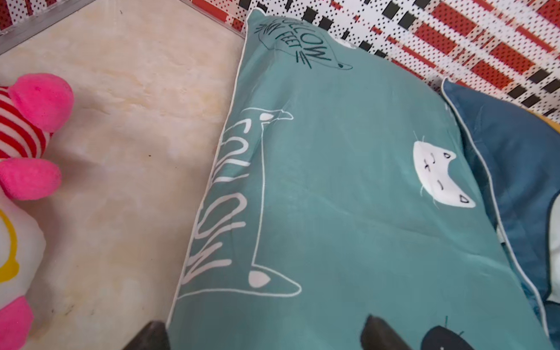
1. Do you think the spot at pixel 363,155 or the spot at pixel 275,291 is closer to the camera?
spot at pixel 275,291
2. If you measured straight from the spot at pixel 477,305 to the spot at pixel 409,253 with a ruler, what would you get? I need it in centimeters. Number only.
6.8
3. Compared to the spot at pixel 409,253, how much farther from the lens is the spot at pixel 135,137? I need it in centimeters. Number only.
5.5
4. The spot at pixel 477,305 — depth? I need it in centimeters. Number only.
25.3
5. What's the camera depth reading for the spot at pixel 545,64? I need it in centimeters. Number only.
49.0
